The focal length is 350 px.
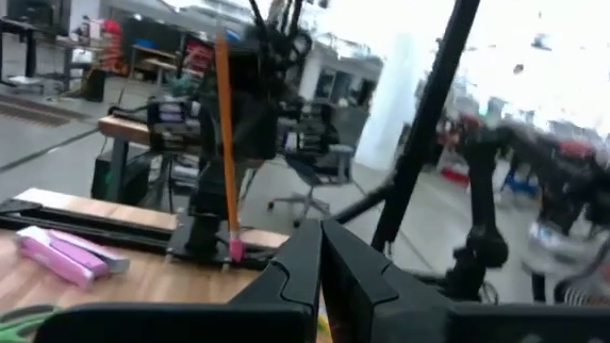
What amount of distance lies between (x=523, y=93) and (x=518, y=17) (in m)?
0.987

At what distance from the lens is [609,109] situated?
14.053 ft

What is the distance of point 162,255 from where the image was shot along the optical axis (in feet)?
2.163

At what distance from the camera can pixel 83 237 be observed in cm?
62.5

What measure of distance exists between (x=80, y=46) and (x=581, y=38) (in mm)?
6642

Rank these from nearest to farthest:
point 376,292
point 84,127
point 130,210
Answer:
point 376,292
point 130,210
point 84,127

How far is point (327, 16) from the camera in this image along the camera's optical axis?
5.097 m

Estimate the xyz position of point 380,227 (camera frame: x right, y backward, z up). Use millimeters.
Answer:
(155, -716, -116)

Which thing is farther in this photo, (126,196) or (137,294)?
(126,196)

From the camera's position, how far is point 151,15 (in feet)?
15.861

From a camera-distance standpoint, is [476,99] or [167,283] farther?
[476,99]

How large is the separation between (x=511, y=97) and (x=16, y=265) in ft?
18.439

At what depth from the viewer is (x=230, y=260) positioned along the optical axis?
669mm

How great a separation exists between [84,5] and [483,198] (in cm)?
575.1

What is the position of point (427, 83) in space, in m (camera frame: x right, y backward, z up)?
(0.227, -0.651, 0.163)

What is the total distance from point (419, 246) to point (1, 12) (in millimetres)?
5985

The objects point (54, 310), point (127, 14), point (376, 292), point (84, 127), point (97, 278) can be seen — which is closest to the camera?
point (376, 292)

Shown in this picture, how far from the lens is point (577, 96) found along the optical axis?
14.653 feet

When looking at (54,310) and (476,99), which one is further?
(476,99)

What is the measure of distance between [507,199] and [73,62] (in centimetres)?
695.6

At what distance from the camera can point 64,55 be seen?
4853 mm

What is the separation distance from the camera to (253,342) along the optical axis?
0.112 feet

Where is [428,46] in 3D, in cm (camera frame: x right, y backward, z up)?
(179.3, -508.5, 182.1)
